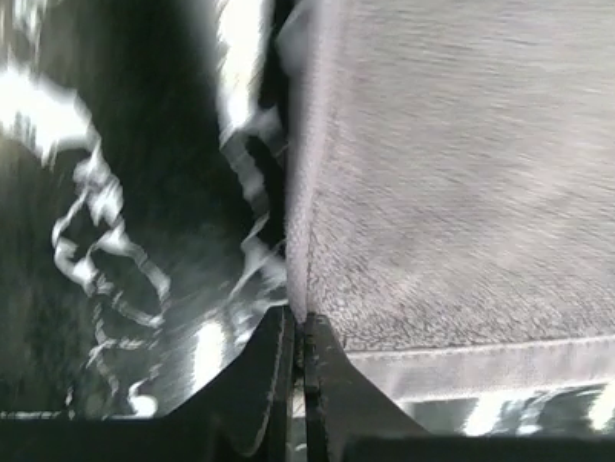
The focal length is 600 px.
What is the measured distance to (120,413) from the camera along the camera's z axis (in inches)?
7.19

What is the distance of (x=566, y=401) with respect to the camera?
24.7 cm

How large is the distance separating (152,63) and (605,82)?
0.393 ft

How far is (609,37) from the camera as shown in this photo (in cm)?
15.7

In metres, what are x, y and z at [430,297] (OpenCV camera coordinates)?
(0.038, 0.020, 0.183)

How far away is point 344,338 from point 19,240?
0.306 feet

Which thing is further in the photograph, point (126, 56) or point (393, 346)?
point (393, 346)

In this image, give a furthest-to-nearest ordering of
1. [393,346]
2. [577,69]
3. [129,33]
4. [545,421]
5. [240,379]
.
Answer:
1. [545,421]
2. [393,346]
3. [577,69]
4. [129,33]
5. [240,379]

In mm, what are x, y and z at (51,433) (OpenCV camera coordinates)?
(-15, 12, 34)

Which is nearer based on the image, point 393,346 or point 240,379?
point 240,379

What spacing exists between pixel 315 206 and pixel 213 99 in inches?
1.54

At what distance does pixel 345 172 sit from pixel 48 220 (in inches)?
2.93

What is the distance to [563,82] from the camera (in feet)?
0.53

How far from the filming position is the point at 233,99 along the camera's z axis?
0.14 metres

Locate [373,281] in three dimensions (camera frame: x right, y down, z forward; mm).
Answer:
(19, 15, 175)

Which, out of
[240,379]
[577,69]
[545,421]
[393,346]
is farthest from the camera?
[545,421]

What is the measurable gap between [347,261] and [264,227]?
26mm

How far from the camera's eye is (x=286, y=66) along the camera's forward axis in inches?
5.51

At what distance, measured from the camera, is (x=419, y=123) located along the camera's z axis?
15.5 cm

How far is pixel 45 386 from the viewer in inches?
6.66

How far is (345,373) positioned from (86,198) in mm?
80

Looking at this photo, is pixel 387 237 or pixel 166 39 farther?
pixel 387 237

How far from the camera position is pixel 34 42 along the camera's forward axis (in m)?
0.12
